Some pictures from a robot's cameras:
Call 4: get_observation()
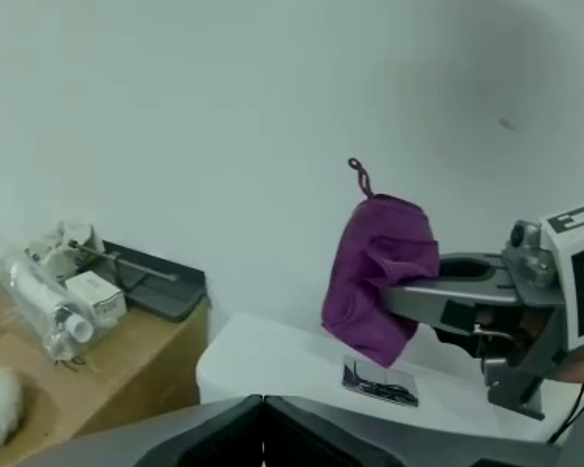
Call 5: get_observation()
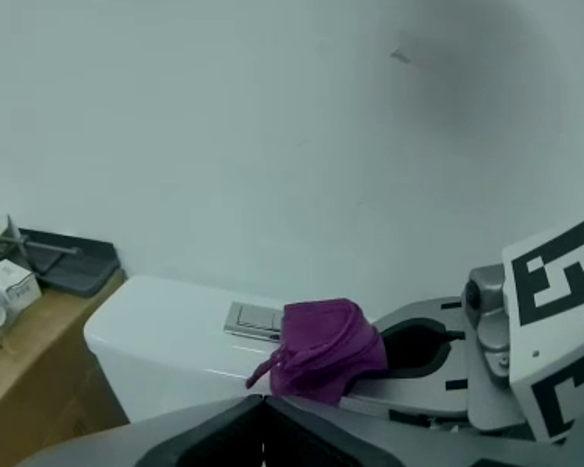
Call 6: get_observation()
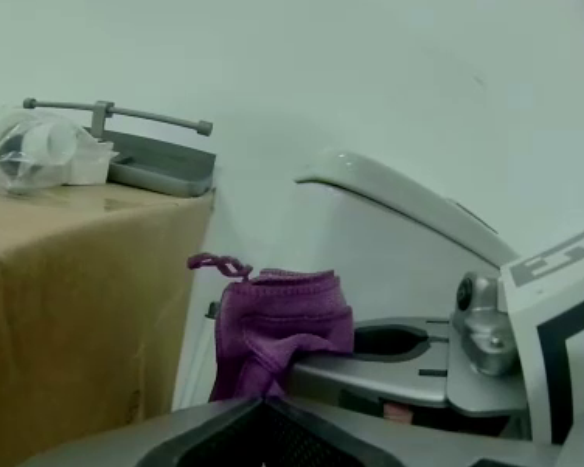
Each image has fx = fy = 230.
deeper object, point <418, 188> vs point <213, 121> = point <213, 121>
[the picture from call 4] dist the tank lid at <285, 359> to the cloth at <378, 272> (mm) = 148
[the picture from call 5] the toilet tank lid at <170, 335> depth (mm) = 195
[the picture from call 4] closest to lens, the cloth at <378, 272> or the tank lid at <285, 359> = cloth
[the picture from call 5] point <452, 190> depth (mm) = 337
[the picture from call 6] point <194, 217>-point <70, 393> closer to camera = point <70, 393>
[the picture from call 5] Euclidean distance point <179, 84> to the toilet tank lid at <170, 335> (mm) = 328
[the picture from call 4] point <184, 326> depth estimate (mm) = 349
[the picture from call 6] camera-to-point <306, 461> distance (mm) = 57
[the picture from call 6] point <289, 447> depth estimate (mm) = 65
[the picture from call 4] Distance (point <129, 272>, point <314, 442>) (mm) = 501
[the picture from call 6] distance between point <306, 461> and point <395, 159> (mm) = 423
